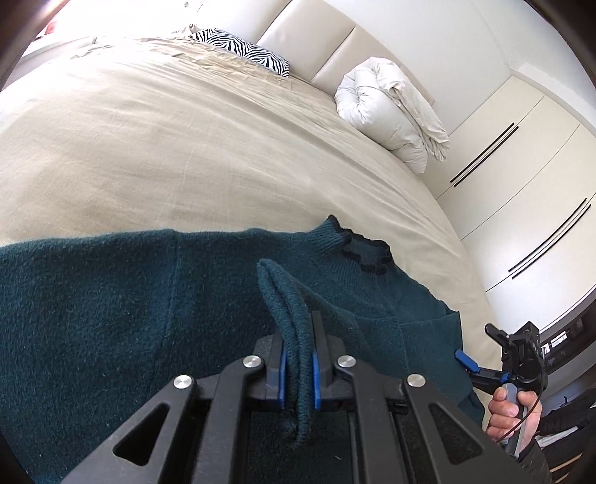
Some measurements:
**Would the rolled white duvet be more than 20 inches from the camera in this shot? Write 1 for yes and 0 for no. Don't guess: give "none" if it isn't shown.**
1

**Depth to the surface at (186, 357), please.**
3.8 inches

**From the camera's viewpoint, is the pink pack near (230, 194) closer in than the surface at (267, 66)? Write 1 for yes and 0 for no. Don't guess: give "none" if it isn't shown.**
none

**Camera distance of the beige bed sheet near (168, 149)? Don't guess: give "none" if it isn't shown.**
7.6 inches

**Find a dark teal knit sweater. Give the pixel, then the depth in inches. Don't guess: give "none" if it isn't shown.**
(112, 298), 3.5 inches

